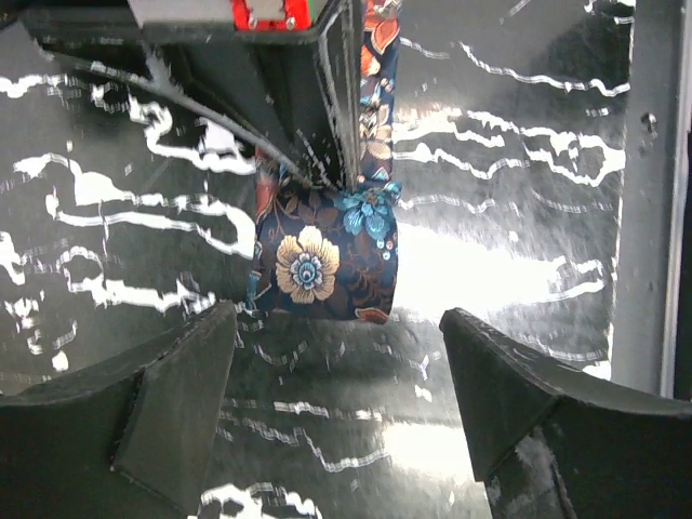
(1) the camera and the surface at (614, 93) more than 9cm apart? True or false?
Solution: True
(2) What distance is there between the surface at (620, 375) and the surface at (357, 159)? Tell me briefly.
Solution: The surface at (620, 375) and the surface at (357, 159) sit about 17.5cm from each other.
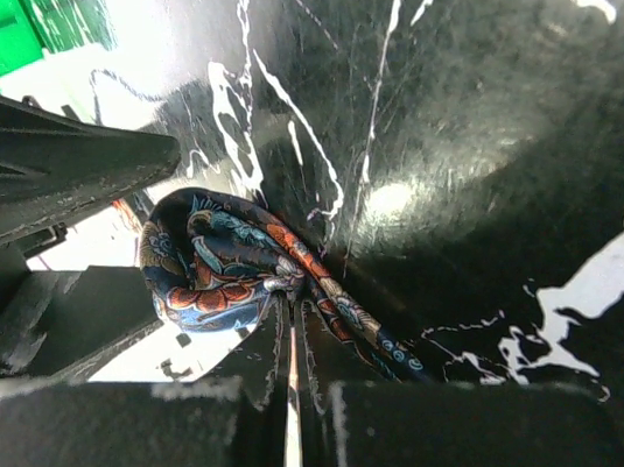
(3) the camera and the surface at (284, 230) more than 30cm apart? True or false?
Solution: False
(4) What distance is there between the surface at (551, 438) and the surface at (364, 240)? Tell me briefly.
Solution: The surface at (551, 438) and the surface at (364, 240) sit about 7.4cm from each other.
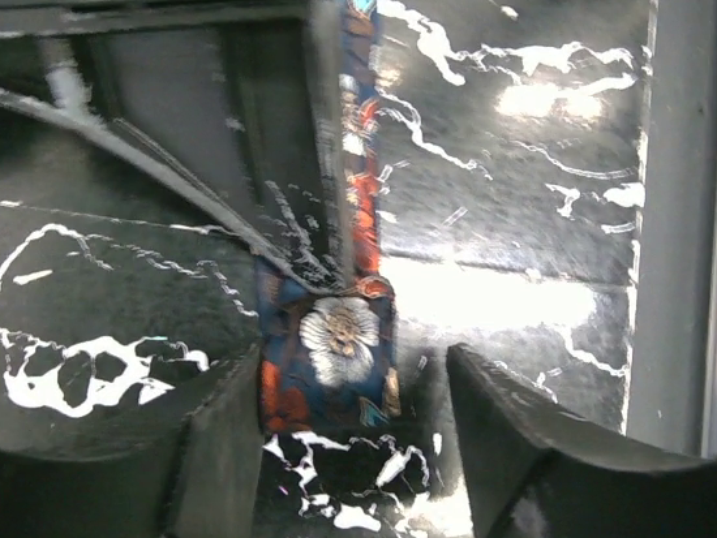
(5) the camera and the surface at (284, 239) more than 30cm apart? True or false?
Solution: False
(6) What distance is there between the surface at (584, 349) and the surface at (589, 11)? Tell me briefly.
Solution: The surface at (584, 349) and the surface at (589, 11) sit about 12.2cm from each other.
